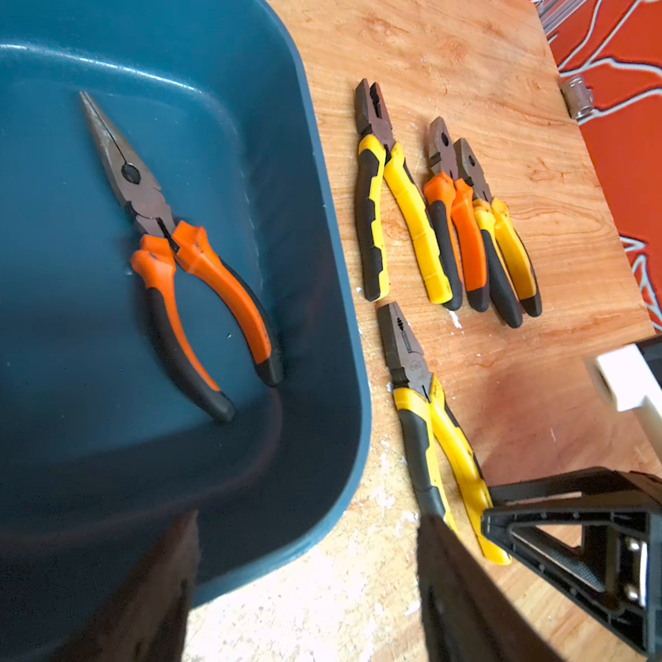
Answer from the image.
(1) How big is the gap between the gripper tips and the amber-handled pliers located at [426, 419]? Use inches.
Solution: 6.5 inches
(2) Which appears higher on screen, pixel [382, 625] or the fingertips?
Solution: the fingertips
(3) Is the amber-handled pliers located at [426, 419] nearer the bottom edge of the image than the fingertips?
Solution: no
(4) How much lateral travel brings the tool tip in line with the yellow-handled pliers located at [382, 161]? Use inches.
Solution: 2.5 inches right
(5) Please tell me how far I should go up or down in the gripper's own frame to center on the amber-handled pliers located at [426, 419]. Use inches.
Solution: 2.8 inches down
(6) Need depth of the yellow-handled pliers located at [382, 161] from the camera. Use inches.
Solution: 11.1 inches
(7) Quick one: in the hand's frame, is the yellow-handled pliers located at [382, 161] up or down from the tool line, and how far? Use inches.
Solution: 2.5 inches up
